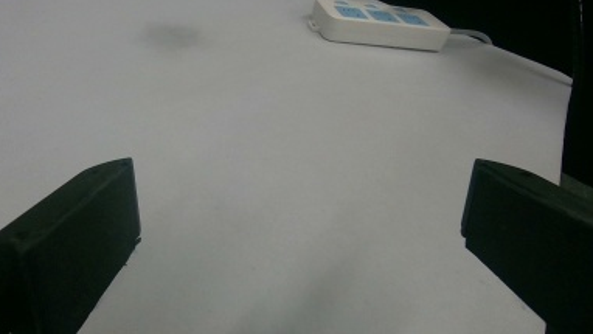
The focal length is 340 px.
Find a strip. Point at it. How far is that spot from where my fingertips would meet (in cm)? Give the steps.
Where the fingertips would meet: pixel (299, 167), depth ~ 11.2 cm
Strip: pixel (381, 25), depth ~ 39.2 cm
Forward = object depth - fingertip depth = 39.2 - 11.2 = 28.0 cm
Right of the fingertips ~ 12.3 cm
Down from the fingertips ~ -14.9 cm
Straight-line distance = sqrt(forward**2 + right**2 + down**2) = sqrt(28.0**2 + 12.3**2 + (-14.9)**2) = 34.0 cm
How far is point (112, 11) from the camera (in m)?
0.351
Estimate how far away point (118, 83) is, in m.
0.258
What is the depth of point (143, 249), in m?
0.159
